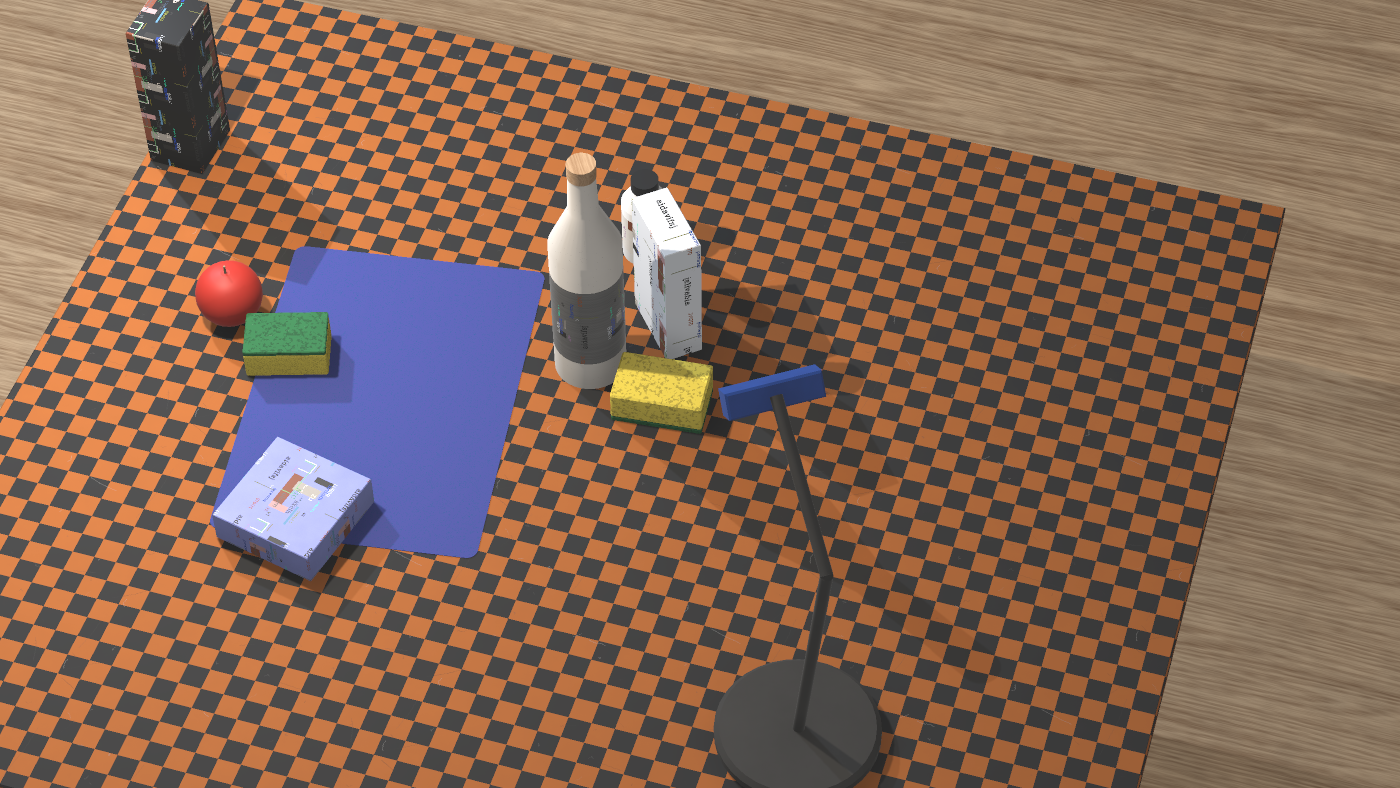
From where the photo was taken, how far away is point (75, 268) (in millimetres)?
4518

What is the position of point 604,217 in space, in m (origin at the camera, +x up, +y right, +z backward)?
(0.177, -0.096, -3.190)

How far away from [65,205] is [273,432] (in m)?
1.413

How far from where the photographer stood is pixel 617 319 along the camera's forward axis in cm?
327.9

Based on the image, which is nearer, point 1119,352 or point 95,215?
point 1119,352

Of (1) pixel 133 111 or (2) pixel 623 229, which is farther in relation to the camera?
(1) pixel 133 111

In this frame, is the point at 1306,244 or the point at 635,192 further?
the point at 1306,244

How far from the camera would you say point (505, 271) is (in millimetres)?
3446

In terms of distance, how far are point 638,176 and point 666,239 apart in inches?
6.11

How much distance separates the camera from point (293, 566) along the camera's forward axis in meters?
3.176

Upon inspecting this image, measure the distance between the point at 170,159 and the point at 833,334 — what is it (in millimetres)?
775

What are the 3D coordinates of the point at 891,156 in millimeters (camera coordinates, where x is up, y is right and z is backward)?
(266, 214, -3554)

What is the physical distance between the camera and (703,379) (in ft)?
10.810

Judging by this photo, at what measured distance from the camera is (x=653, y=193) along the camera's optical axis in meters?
3.294

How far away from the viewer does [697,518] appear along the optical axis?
322.9cm

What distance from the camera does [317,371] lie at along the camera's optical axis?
131.79 inches

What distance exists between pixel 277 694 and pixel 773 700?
48.3cm
